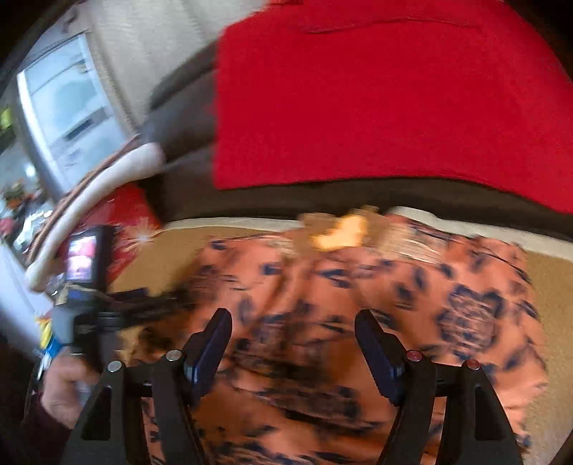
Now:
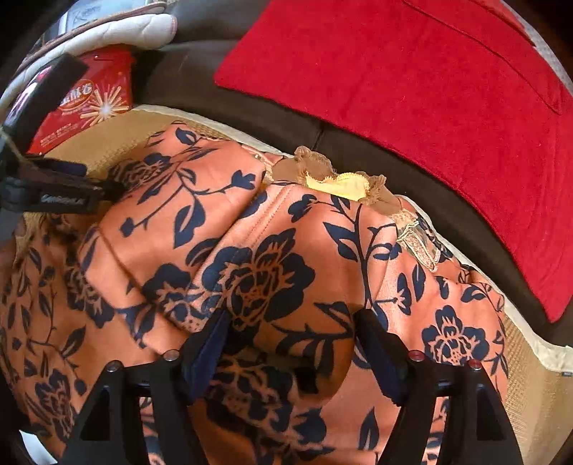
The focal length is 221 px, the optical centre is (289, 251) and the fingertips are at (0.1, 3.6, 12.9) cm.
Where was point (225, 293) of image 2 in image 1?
[277, 342]
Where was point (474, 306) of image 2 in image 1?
[484, 272]
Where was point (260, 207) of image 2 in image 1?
[288, 283]
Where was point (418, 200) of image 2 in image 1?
[417, 200]
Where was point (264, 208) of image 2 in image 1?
[290, 283]
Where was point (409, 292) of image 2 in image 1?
[410, 294]
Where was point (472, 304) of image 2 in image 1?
[482, 271]
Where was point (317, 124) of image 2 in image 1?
[310, 185]
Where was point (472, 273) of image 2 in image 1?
[479, 240]
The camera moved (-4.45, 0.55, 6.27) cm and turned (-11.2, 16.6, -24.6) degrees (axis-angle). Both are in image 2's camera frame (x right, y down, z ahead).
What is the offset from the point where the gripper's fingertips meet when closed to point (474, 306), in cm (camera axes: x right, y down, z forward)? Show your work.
Same point in image 1: (484, 272)
Lens distortion: too large to triangulate
Estimated depth ≈ 16.0 cm
Right of the camera ≈ 18.8 cm
Down from the camera ≈ 5.6 cm
From the fingertips = (right, down, depth) − fingertips = (18.8, 5.6, 16.0) − (0.1, 3.6, 12.9) = (18.7, 2.0, 3.1) cm
If I closed now, would that point be between the fingertips? no
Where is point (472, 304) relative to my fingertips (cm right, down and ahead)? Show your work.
Same point in image 1: (482, 271)
Lens distortion: too large to triangulate
Estimated depth ≈ 16.1 cm
Right of the camera ≈ 18.6 cm
Down from the camera ≈ 5.4 cm
From the fingertips = (right, down, depth) − fingertips = (18.6, 5.4, 16.1) − (0.1, 3.6, 12.9) = (18.5, 1.8, 3.2) cm
If I closed now, would that point be between the fingertips? no
